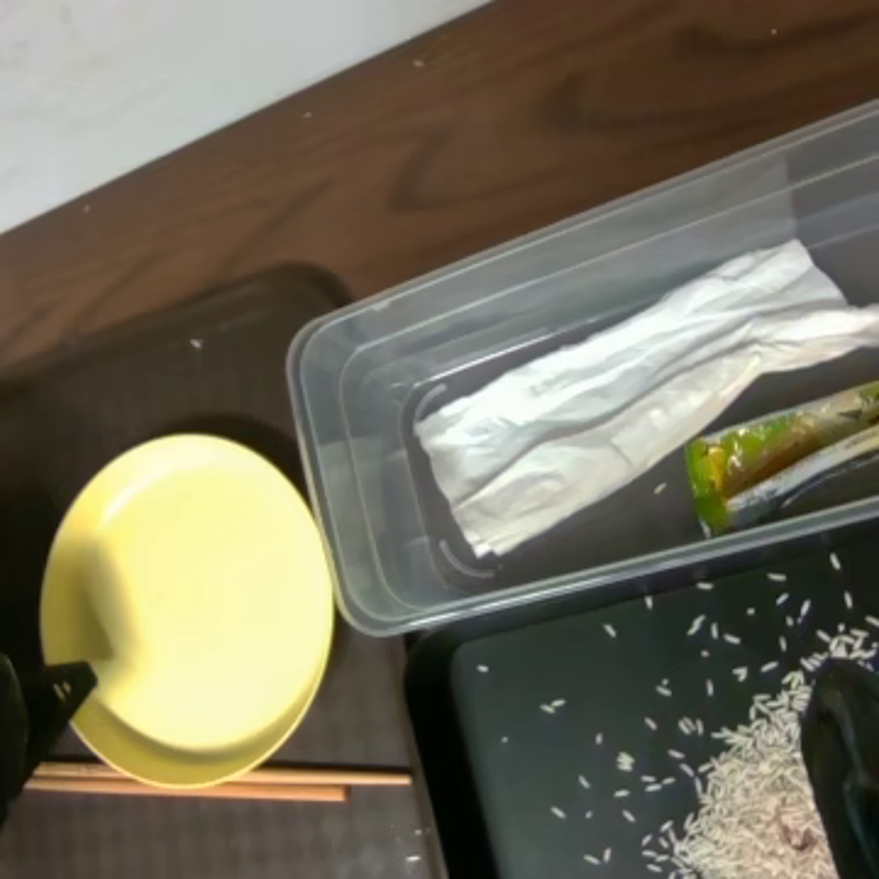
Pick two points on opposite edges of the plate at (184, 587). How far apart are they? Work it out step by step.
Actual span: about 18.7 cm
Opposite edges: (186, 435), (186, 787)
Span in pixels = 787 - 435 = 352 px
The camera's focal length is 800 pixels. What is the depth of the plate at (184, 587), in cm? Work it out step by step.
Distance = focal length * actual span / span in pixels = 800 * 18.7 / 352 = 42.5 cm
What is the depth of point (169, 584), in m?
0.449
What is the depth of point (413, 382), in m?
0.411
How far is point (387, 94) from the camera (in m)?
0.457
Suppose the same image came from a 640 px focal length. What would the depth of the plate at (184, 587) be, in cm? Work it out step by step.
Distance = focal length * actual span / span in pixels = 640 * 18.7 / 352 = 34.0 cm
